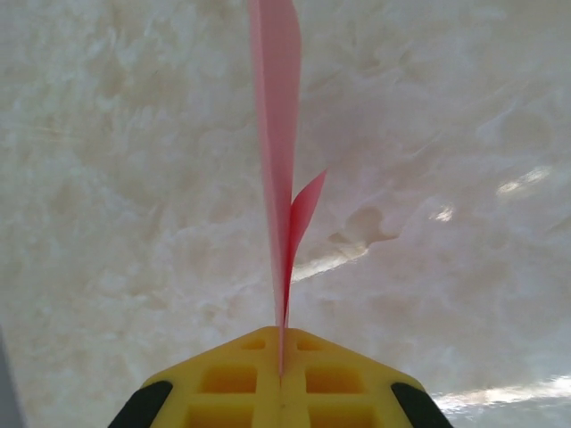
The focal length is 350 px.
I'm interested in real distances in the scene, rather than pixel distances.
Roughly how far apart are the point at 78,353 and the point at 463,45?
0.46 meters

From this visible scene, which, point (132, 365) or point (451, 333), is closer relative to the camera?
point (451, 333)

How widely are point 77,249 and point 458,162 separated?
0.37 metres

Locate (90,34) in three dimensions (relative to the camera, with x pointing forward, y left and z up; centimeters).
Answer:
(34.2, 18.7, 18.0)

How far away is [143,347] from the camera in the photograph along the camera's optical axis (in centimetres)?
34.1

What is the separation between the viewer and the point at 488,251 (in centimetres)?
19.9

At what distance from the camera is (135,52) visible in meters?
0.32

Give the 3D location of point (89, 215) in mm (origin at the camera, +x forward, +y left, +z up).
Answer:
(362, 198, 2)

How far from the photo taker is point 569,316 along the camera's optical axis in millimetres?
184

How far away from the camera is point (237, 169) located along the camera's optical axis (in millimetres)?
274

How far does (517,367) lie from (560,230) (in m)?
0.08

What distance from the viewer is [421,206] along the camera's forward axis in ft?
0.70

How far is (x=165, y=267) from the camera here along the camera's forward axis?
318mm

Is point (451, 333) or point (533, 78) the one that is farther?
point (451, 333)

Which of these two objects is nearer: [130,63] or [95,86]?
[130,63]

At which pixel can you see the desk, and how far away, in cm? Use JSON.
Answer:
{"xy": [117, 178], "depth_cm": 33.9}

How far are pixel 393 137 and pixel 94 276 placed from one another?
1.067 feet

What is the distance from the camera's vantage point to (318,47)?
0.24 meters
